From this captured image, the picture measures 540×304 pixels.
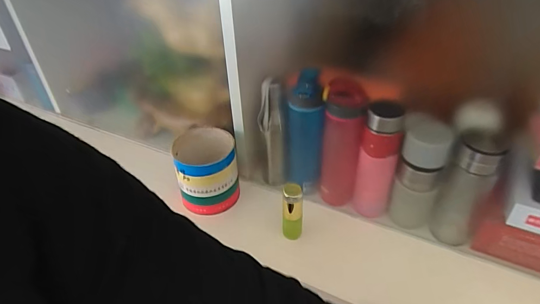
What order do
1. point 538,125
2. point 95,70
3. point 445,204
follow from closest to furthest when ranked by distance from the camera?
point 538,125 < point 445,204 < point 95,70

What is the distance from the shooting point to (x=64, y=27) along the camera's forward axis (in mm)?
759

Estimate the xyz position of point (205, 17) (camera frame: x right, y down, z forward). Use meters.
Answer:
(-0.103, -0.216, 0.579)

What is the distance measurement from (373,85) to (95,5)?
1.792 feet

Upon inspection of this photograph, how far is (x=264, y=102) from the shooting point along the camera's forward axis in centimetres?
63.0

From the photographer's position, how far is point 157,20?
2.053 ft

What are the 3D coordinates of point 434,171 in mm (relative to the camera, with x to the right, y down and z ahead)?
(259, 30, 569)

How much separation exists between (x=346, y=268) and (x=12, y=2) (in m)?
0.89

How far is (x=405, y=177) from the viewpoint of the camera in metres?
0.60

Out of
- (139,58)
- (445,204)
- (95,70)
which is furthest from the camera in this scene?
(95,70)

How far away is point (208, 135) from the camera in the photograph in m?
0.67

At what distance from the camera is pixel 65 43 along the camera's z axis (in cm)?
79.3

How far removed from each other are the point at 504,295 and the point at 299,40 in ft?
1.83

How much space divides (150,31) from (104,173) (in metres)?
0.27

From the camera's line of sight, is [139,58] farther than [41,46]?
No

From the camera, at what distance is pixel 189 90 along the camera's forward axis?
2.378 feet

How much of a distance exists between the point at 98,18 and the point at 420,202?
67.8 centimetres

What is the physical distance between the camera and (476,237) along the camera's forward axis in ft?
1.92

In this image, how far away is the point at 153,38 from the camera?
0.66 m

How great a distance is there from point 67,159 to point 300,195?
0.37 meters

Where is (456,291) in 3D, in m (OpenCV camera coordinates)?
(0.292, 0.219, 0.564)

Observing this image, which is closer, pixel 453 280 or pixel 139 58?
pixel 453 280
